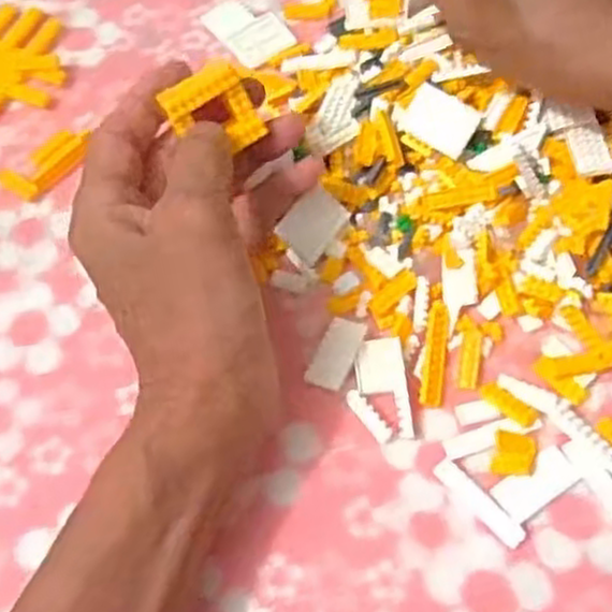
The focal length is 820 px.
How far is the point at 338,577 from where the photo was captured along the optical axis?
30.9cm

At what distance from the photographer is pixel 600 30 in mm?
314

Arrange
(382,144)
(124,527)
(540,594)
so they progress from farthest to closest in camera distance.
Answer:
(382,144) > (540,594) > (124,527)

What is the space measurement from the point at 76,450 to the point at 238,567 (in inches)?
3.25

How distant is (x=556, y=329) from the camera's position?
347 mm

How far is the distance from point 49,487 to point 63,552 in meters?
0.074

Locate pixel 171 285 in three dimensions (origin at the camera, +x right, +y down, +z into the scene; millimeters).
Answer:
(-46, -7, 280)

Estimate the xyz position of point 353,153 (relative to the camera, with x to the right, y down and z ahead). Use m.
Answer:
(0.022, -0.072, 0.383)

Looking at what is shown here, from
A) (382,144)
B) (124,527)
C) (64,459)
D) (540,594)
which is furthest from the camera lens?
(382,144)

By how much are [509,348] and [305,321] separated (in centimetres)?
8.7

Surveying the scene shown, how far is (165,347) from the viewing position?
281mm

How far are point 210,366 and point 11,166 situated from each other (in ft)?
0.648

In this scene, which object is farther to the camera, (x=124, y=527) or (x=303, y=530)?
(x=303, y=530)

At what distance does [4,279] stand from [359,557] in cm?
20.5

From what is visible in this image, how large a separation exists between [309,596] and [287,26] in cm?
29.2

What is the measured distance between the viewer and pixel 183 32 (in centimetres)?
45.3

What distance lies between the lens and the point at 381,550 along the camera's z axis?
0.313 meters

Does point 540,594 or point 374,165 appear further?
point 374,165

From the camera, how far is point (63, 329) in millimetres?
367

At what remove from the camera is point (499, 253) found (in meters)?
0.359

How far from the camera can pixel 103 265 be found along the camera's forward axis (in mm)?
295

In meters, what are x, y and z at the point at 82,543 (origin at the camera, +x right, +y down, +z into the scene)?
(-0.071, 0.075, 0.262)

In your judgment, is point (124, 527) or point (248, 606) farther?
point (248, 606)
